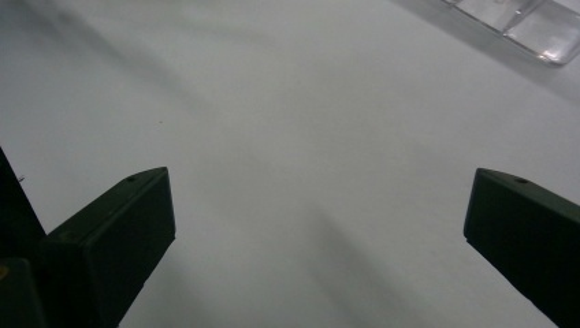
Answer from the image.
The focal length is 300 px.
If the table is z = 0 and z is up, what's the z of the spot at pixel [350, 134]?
0.0 inches
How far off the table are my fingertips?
2.0 inches
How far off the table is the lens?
6.2 inches
